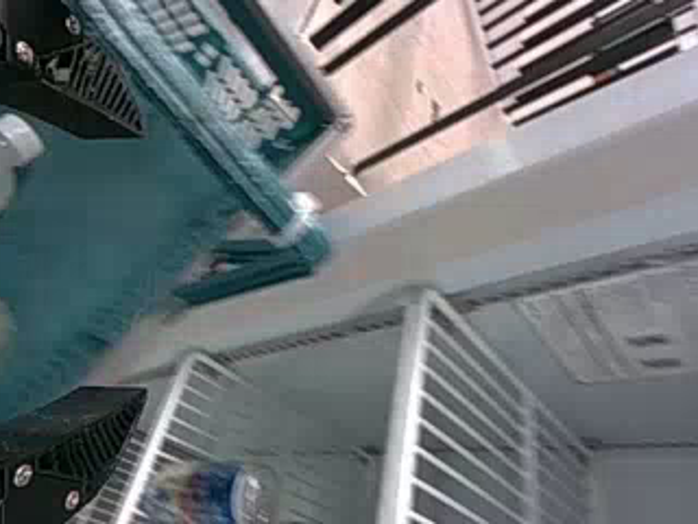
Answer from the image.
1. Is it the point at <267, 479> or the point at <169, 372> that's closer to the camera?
the point at <267, 479>
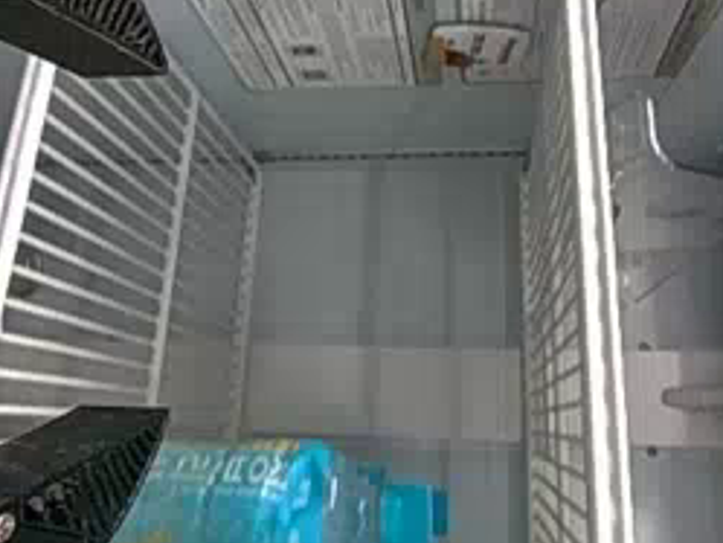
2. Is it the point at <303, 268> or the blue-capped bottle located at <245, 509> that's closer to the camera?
the blue-capped bottle located at <245, 509>
